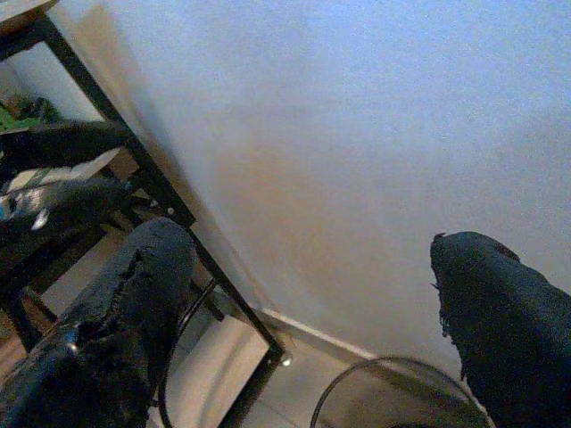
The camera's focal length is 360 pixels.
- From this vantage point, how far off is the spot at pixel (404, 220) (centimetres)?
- approximately 39.3 cm
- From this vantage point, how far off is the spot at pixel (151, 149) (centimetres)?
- approximately 62.1 cm
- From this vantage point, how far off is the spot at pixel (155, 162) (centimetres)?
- approximately 65.3 cm
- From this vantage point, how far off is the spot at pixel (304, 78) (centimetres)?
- approximately 32.7 cm
